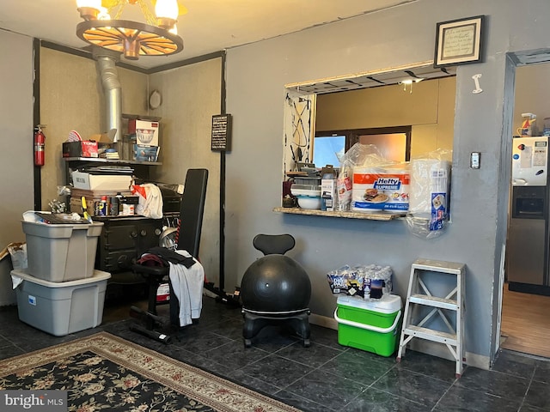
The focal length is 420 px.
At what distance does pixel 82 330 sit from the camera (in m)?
3.41

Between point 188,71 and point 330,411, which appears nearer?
point 330,411

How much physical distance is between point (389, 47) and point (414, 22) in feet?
0.78

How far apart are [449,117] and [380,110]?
1067 mm

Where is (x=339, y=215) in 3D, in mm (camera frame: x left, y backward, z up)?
(-509, -3354, -72)

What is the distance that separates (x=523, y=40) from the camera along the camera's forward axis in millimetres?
2703

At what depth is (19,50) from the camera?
13.0 ft

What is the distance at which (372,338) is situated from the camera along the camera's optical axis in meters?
3.08

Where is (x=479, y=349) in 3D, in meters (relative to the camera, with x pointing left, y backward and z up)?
(-1.41, -2.90, -0.99)

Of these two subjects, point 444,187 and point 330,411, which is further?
point 444,187

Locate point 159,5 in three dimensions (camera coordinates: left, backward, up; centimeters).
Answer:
(60, -219, 104)

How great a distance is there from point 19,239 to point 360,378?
11.1 ft

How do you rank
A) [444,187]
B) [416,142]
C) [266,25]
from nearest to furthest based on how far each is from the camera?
1. [444,187]
2. [266,25]
3. [416,142]

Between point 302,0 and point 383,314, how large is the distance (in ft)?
7.79

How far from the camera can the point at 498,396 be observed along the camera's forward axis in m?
2.49

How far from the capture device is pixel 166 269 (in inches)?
130

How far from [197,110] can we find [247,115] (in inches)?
31.1

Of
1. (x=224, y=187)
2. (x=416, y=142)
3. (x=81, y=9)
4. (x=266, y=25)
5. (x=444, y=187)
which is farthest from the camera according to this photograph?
(x=416, y=142)

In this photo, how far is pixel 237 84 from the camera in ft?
13.9

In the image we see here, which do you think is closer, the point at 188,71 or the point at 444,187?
the point at 444,187

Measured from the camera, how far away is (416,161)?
3.07 m

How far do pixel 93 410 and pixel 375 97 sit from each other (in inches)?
232

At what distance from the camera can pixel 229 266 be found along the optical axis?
173 inches
